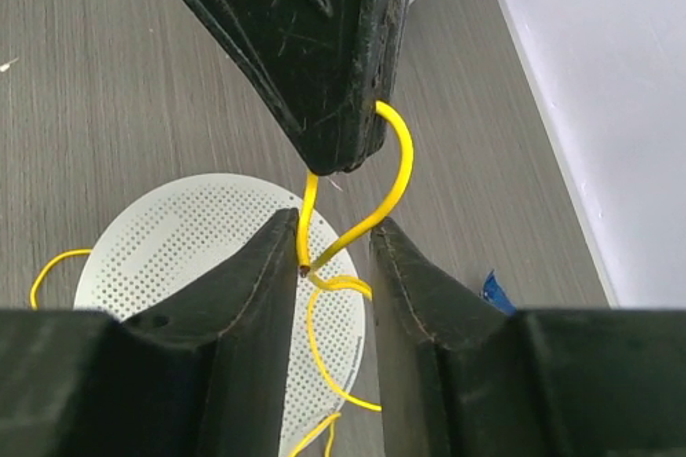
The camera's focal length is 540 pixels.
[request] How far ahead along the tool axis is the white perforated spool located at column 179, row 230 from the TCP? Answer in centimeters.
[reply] 11.7 cm forward.
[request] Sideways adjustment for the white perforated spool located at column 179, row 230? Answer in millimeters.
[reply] Should be 109 mm to the left.
